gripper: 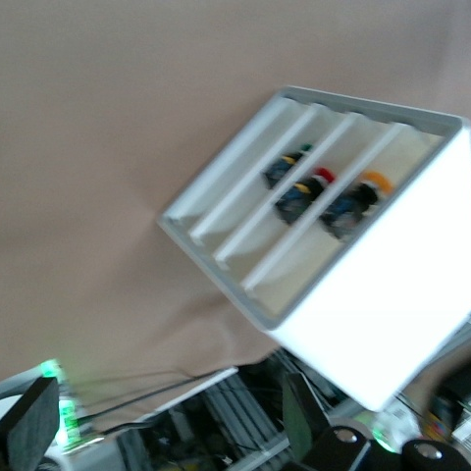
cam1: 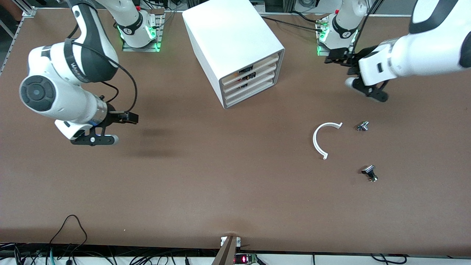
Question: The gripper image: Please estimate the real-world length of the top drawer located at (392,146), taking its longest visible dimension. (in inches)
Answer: approximately 17.2 inches

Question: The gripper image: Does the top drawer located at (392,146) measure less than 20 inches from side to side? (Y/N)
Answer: Y

